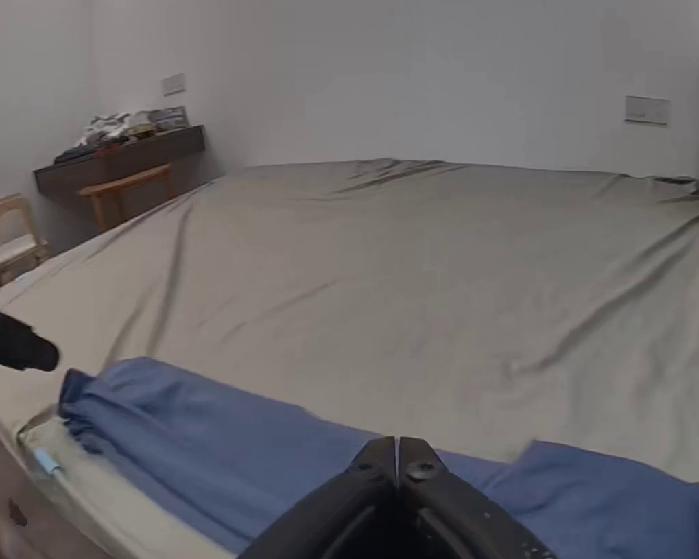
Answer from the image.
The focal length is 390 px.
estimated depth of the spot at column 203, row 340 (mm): 537
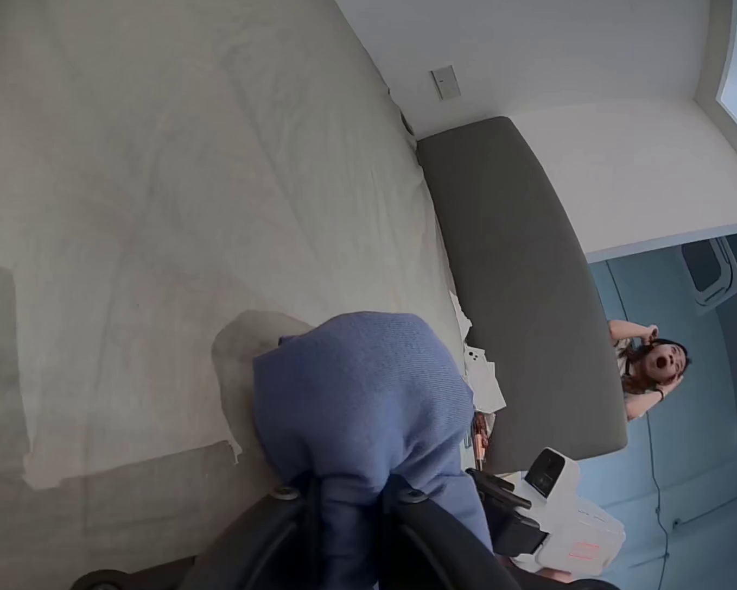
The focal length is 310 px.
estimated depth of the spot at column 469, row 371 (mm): 877
